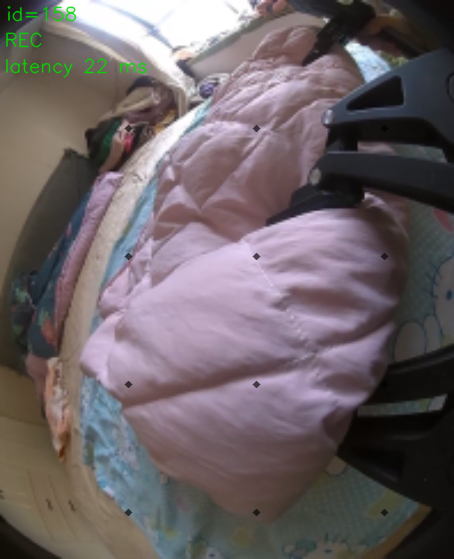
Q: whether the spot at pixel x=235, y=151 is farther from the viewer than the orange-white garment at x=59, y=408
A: No.
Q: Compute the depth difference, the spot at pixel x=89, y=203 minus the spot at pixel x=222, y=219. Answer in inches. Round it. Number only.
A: 36
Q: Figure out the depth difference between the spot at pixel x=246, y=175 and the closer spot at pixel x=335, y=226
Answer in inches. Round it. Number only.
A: 2
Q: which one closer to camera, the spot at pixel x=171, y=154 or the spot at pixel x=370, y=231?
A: spot at pixel x=370, y=231
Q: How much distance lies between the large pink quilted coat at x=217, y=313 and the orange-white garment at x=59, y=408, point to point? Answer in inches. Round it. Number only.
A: 38
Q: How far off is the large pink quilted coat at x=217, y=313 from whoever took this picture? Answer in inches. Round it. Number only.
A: 3
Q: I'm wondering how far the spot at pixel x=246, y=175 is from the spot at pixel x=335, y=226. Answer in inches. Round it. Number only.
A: 3
